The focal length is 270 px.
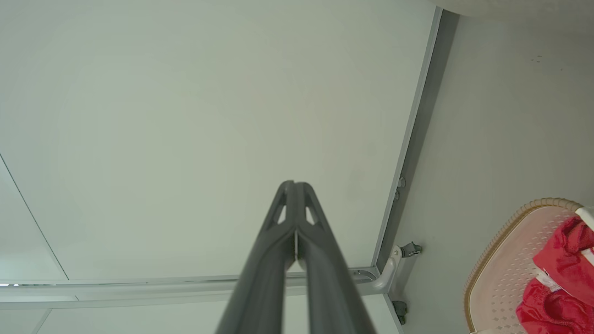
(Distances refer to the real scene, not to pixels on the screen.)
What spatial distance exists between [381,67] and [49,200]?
3.424ft

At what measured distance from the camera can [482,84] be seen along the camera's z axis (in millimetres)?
617

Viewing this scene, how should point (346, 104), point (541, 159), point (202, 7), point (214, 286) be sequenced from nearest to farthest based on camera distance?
1. point (541, 159)
2. point (202, 7)
3. point (346, 104)
4. point (214, 286)

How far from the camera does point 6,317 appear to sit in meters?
0.78

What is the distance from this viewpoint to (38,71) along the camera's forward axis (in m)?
0.61

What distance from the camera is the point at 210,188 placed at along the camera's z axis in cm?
82.5

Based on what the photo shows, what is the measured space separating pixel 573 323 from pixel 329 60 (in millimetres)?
665

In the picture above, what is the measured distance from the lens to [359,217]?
95.2cm

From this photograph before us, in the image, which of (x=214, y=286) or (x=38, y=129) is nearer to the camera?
(x=38, y=129)

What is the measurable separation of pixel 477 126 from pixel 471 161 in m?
0.08

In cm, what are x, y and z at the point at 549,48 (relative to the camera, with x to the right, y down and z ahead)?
(43.8, -20.7, 46.5)

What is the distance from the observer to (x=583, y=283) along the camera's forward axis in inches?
13.32

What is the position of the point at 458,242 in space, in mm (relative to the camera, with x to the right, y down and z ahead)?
(418, 197, 709)

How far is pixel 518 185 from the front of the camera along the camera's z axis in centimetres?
53.5

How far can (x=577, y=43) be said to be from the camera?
16.54 inches

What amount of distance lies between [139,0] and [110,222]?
0.66 m

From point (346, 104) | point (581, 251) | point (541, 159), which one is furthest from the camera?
point (346, 104)

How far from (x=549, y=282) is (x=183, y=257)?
0.97 metres

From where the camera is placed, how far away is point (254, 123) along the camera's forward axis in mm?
743

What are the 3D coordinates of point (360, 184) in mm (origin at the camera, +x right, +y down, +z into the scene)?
(205, 57, 883)

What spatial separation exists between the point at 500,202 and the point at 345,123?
40.6 cm

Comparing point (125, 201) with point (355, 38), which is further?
point (125, 201)

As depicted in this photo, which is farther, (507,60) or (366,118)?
(366,118)
